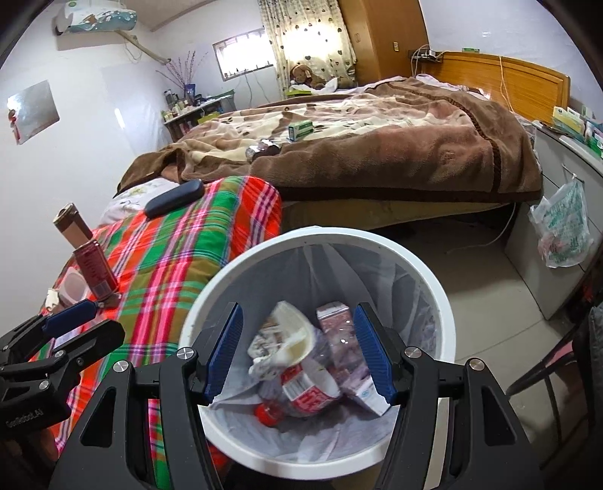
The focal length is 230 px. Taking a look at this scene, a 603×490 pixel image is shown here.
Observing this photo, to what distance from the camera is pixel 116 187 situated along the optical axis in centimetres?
135.7

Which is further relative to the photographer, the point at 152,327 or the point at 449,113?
the point at 449,113

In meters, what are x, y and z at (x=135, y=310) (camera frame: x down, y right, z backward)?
(0.075, -0.202, -0.236)

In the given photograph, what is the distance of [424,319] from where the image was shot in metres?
0.18

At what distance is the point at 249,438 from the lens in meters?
0.14

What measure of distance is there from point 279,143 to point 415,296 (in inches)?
27.59

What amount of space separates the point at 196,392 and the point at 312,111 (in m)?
1.36

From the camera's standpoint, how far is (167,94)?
6.278 feet

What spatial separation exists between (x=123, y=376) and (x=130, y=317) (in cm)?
23.1

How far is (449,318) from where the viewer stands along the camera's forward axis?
145 mm

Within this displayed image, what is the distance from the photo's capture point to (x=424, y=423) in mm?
42

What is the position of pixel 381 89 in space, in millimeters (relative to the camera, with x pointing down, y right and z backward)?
(-1158, 621, -1299)

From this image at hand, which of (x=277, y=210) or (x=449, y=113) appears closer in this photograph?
(x=277, y=210)

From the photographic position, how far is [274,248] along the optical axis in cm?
26.3

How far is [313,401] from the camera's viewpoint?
188 millimetres

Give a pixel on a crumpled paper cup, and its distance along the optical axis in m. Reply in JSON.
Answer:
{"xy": [289, 339], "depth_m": 0.225}

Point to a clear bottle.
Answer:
(305, 392)

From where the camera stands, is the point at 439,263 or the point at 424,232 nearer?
the point at 439,263

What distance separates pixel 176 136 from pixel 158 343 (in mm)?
2656

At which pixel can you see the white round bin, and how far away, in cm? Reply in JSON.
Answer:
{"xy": [444, 302], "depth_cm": 15.6}
